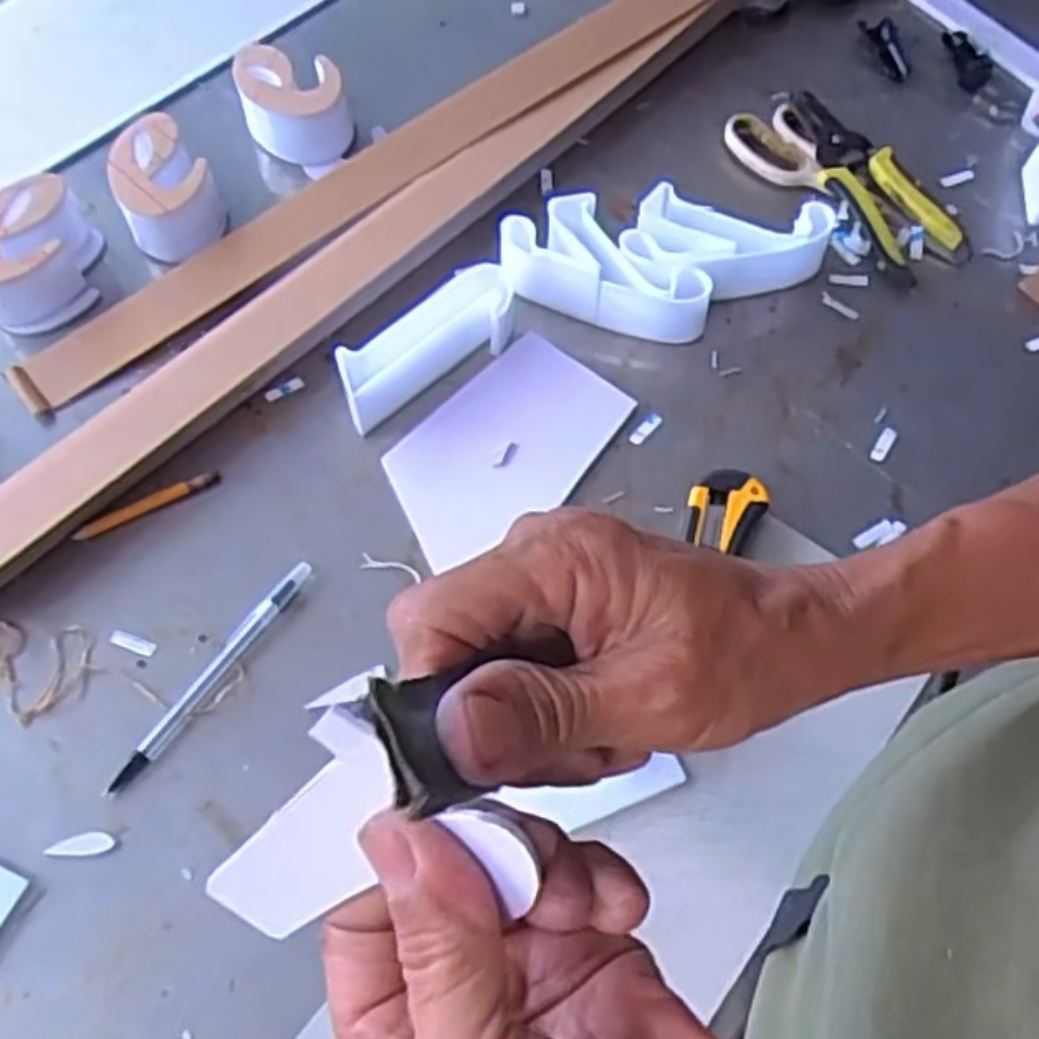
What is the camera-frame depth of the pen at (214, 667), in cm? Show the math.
Opposite edges: (307, 563), (112, 795)
Real size across the line of sight ≈ 16.1 cm
Size in the image = √((307 − 112)² + (795 − 563)²) = 303 px
Focal length ≈ 980 px
Distance = focal length × real size / size in the image = 980 × 16.1 / 303 = 52.1 cm
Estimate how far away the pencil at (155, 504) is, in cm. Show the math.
Opposite edges: (72, 537), (219, 474)
Real size across the line of sight ≈ 9.3 cm
Size in the image = √((219 − 72)² + (537 − 474)²) = 160 px
Distance = focal length × real size / size in the image = 980 × 9.3 / 160 = 57.0 cm
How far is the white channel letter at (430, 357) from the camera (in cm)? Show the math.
Opposite edges: (345, 395), (513, 292)
Real size across the line of sight ≈ 12.1 cm
Size in the image = √((513 − 345)² + (395 − 292)²) = 197 px
Distance = focal length × real size / size in the image = 980 × 12.1 / 197 = 60.2 cm
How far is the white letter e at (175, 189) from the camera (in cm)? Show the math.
Opposite edges: (133, 122), (195, 254)
Real size across the line of sight ≈ 9.9 cm
Size in the image = √((195 − 133)² + (254 − 122)²) = 146 px
Distance = focal length × real size / size in the image = 980 × 9.9 / 146 = 66.5 cm
